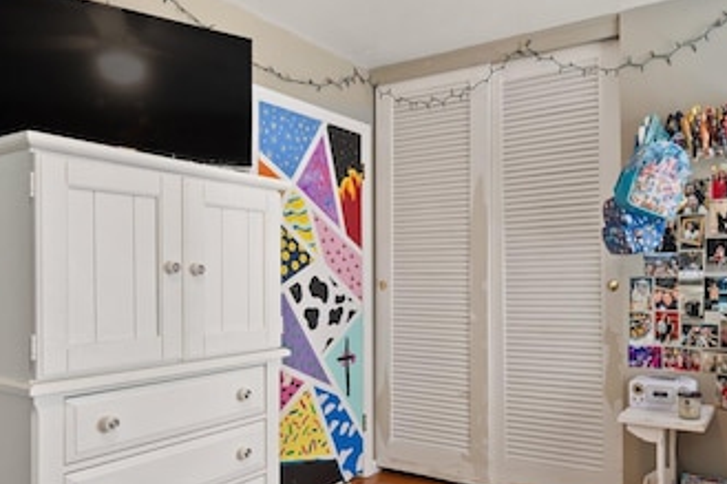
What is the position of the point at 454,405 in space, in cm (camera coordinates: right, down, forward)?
(55, 96, 316)

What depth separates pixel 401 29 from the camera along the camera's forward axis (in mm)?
3079

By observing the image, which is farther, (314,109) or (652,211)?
(314,109)

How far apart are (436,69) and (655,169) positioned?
158 centimetres

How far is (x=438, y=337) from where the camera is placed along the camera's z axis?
128 inches

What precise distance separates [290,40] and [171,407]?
81.8 inches

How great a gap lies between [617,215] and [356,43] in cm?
181

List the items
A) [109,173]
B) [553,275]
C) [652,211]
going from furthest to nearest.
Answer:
1. [553,275]
2. [652,211]
3. [109,173]

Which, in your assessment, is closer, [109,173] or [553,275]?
[109,173]

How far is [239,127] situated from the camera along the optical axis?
7.68 ft

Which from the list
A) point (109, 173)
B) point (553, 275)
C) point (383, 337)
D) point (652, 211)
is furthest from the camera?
point (383, 337)

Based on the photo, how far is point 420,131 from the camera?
3393 mm

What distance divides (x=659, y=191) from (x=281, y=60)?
2002 mm

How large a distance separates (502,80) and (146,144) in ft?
6.19

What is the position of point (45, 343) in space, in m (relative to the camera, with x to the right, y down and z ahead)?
(-0.77, 0.26, 1.55)

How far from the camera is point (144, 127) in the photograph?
2111 mm

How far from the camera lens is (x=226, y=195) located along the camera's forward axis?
1.97m

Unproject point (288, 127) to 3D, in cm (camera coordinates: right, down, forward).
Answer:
(-35, -59, 304)

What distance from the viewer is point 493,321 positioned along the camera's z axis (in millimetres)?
3035

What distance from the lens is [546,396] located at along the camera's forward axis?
9.28ft

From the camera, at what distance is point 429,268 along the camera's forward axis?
10.8ft

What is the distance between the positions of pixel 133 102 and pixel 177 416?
1068mm

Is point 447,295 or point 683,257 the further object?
point 447,295
